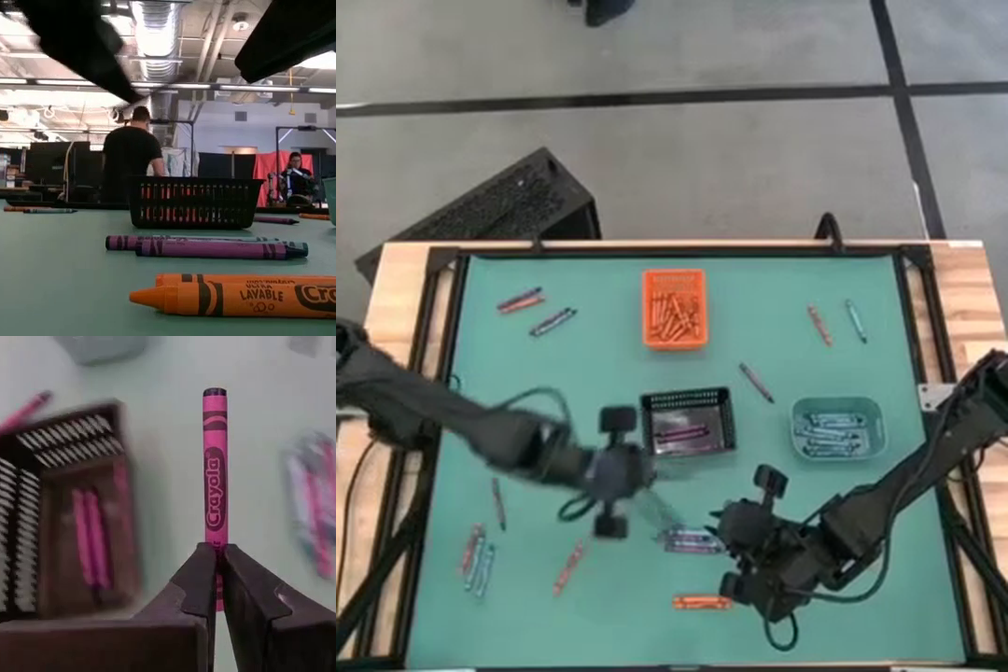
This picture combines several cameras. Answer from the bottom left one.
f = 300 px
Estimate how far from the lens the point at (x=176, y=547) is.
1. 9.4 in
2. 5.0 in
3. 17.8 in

1. 9.4 in

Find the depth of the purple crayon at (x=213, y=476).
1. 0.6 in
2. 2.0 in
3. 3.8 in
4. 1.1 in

3. 3.8 in

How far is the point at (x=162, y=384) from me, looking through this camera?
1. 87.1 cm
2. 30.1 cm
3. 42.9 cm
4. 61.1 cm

2. 30.1 cm

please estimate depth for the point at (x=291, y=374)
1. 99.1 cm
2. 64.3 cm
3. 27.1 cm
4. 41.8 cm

3. 27.1 cm

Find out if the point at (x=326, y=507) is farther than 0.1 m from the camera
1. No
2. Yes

2. Yes

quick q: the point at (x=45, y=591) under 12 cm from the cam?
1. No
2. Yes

1. No

